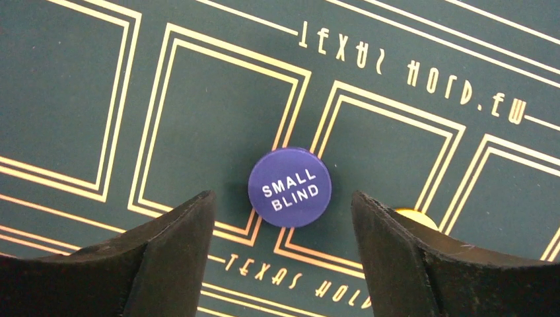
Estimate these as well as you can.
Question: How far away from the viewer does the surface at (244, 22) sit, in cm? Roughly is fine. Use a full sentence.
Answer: By my estimate, the surface at (244, 22) is 15 cm from the camera.

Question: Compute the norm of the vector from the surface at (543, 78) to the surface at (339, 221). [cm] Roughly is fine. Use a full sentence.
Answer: The distance separating the surface at (543, 78) and the surface at (339, 221) is roughly 14 cm.

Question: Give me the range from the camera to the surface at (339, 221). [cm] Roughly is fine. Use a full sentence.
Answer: Looking through the camera, the surface at (339, 221) is about 17 cm away.

